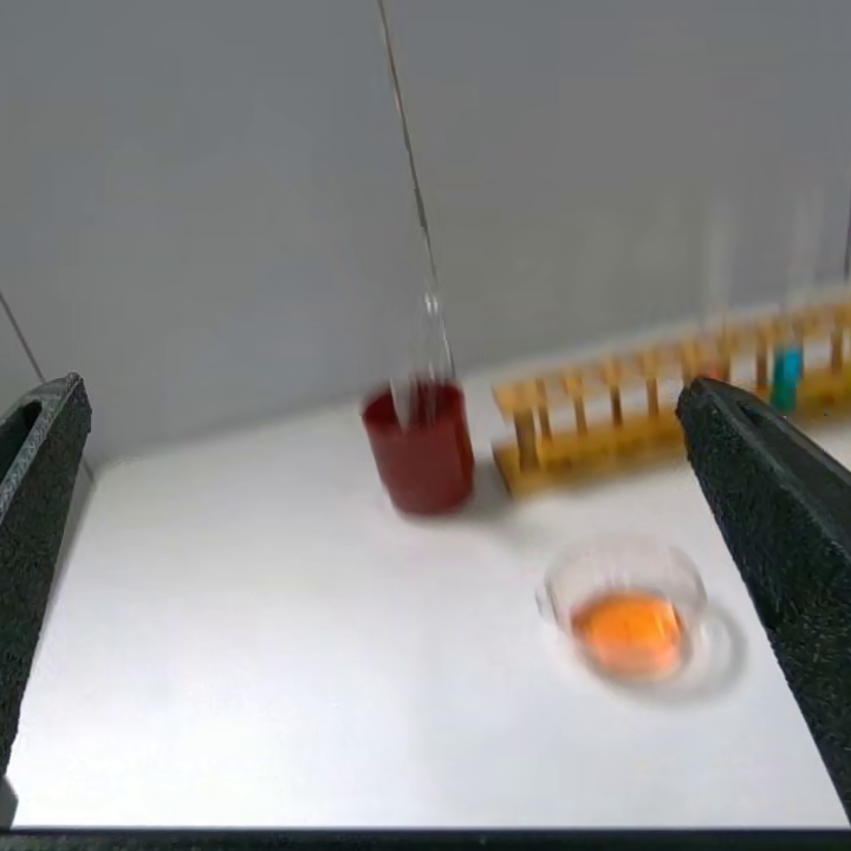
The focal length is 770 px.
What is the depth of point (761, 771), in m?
0.373
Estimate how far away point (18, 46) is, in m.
0.609
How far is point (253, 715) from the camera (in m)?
0.486
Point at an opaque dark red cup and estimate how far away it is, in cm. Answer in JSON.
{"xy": [423, 453], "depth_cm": 57.3}
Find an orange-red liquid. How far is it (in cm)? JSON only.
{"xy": [623, 624], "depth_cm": 46.1}
